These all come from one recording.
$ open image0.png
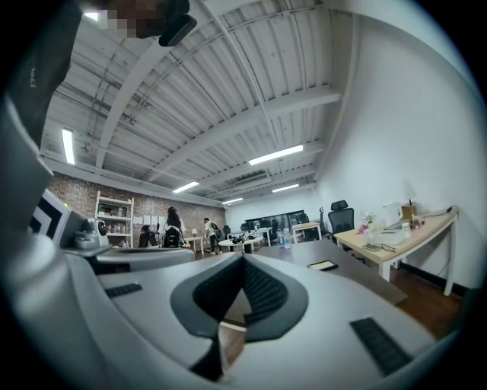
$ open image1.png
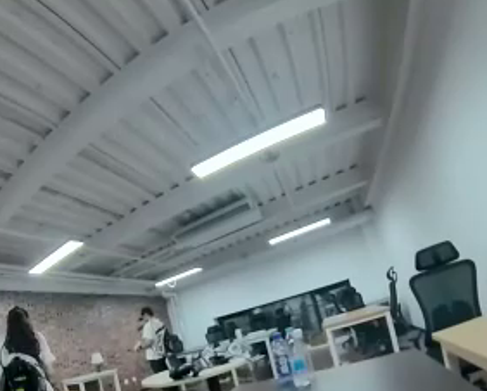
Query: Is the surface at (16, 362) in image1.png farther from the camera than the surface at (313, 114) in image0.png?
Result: No
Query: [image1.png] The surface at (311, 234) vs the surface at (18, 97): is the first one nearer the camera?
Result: No
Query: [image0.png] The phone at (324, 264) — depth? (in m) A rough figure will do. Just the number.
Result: 0.5
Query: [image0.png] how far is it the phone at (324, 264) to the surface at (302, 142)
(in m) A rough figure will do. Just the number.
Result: 3.3
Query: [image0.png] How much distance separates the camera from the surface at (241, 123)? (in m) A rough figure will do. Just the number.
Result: 1.8
